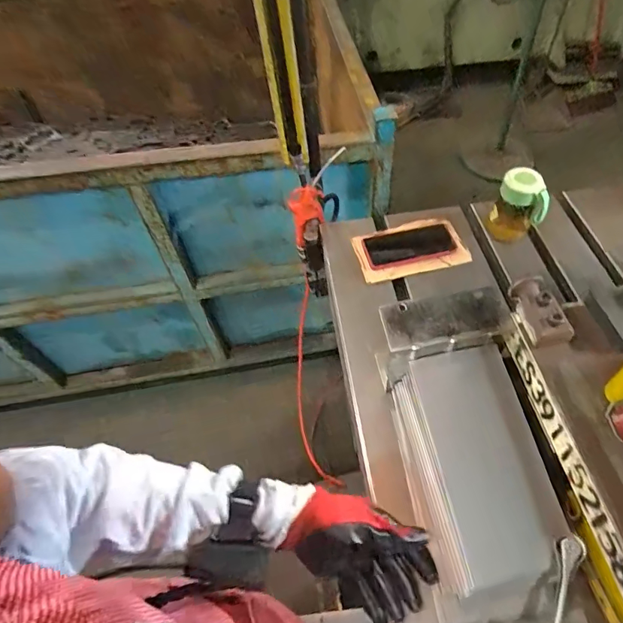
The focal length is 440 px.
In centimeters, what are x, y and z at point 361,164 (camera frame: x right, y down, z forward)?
(12.4, -35.2, 104.8)

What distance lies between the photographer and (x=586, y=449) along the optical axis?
0.45 meters

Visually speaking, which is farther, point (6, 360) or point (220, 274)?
point (6, 360)

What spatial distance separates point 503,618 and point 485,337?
12.39 inches

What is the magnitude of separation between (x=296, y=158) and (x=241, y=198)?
1.061 feet

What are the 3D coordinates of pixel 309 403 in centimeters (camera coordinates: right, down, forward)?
(0.3, 35.3, 169.9)

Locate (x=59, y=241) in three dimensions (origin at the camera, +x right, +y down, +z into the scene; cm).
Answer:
(-65.9, -18.5, 124.5)

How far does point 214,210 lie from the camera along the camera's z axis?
3.836ft

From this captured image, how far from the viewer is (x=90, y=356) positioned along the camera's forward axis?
162.6 centimetres

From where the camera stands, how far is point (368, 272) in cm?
77.2

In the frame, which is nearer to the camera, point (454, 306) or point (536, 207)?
point (454, 306)

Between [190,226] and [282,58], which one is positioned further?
[190,226]

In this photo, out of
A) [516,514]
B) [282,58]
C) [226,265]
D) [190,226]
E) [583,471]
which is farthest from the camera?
[226,265]

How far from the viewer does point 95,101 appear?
1.99m

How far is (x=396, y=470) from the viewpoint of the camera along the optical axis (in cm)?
59.4

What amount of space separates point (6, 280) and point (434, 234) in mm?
1188

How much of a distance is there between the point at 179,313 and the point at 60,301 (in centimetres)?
31.8

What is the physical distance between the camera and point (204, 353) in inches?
66.39

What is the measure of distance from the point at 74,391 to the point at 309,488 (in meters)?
1.55

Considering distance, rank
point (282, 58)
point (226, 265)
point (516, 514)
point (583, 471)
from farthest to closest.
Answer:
1. point (226, 265)
2. point (282, 58)
3. point (516, 514)
4. point (583, 471)

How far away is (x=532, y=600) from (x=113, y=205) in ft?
3.75

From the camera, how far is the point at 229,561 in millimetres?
378

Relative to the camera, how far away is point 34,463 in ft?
1.16
